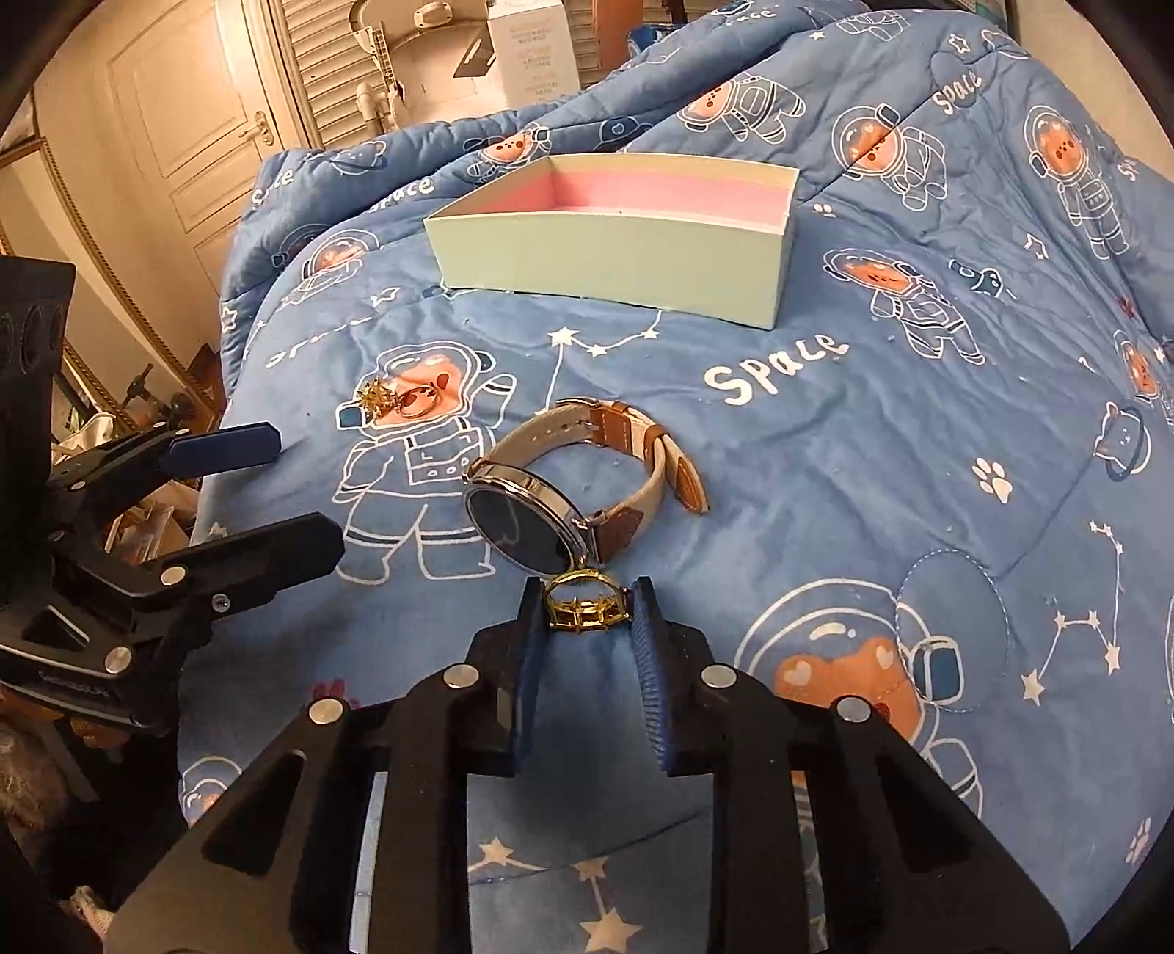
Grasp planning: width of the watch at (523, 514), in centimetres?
6.4
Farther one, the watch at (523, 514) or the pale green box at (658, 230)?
pale green box
